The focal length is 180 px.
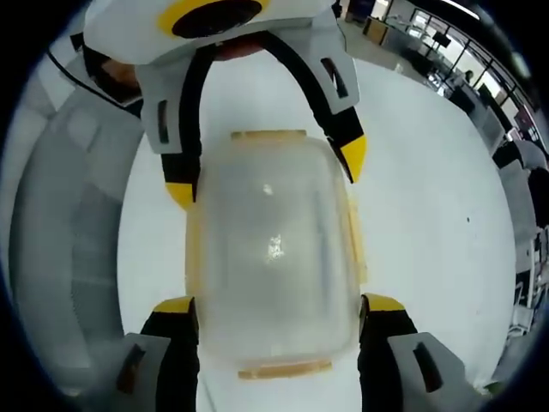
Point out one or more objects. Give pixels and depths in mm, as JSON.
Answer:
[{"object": "container", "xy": [270, 249], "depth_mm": 144}]

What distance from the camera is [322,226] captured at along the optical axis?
5.93 inches

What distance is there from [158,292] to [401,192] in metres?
0.335

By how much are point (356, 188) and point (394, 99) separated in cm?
29.7

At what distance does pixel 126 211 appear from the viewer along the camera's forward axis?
18.1cm

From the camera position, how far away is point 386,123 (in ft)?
0.845

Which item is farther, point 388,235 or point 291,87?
point 291,87

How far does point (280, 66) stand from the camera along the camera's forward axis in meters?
0.295

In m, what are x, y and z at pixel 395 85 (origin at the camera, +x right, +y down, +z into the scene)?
(0.321, -0.343, 0.327)

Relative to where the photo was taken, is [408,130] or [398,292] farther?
[408,130]

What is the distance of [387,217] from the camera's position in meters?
0.198

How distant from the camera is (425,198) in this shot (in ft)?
0.698

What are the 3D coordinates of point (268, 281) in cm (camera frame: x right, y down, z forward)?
(-0.7, 5.6, 13.8)

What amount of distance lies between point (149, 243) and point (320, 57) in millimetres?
232

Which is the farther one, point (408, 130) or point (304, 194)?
point (408, 130)

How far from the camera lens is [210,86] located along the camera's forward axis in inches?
10.36

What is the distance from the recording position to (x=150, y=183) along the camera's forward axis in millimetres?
196

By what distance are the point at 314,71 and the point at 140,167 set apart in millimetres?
255
